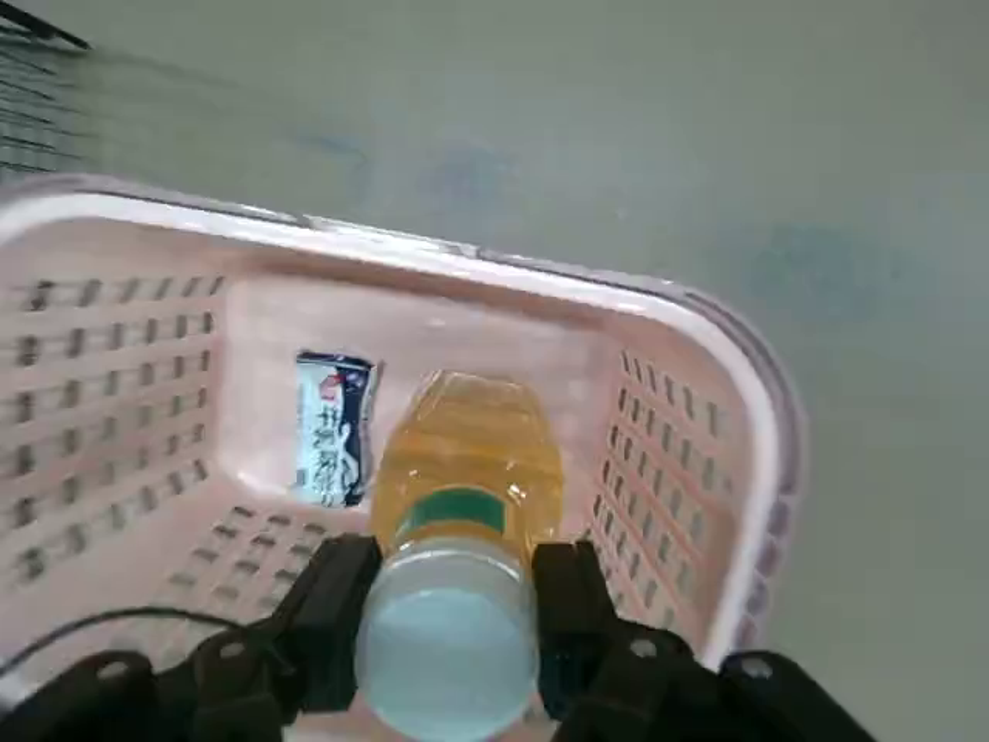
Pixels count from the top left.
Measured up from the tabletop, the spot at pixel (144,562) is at 9.5 centimetres.
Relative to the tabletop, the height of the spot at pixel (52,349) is 13.2 centimetres.
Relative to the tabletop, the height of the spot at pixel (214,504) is 3.3 centimetres.
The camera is 36.1 centimetres above the tabletop.
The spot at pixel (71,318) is 12.5 centimetres above the tabletop.
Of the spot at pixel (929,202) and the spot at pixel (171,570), the spot at pixel (171,570) is higher.
